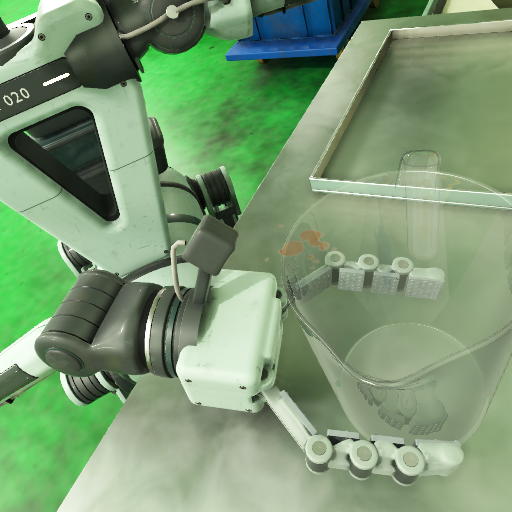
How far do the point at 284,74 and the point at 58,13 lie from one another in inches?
84.66

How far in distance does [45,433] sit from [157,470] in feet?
4.168

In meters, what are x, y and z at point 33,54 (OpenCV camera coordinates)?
(-0.271, -0.246, 0.555)

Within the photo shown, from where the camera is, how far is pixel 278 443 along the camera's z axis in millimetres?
338

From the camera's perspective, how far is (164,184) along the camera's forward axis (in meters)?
1.012

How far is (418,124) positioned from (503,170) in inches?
4.80

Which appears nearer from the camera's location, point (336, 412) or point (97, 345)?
point (97, 345)

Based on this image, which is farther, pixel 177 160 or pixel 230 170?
pixel 177 160

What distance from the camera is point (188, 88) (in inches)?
108.03

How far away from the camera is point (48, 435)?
4.609 feet

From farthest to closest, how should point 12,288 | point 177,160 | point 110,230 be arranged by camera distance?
point 177,160 > point 12,288 > point 110,230

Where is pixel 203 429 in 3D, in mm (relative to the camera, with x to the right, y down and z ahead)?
(-42, 138, 361)

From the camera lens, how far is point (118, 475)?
355mm

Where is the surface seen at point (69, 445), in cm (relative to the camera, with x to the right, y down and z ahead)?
(-55.8, 56.7, 136.2)

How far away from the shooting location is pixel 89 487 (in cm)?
35.5

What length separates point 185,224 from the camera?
919 mm

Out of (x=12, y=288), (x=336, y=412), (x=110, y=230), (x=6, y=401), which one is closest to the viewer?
(x=336, y=412)

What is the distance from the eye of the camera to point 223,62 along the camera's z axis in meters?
2.851

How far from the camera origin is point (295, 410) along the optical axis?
264mm

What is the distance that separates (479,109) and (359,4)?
223.2 cm

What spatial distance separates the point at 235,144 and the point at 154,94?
3.088 feet

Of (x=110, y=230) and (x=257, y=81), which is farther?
(x=257, y=81)

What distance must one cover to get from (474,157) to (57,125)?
73.9cm
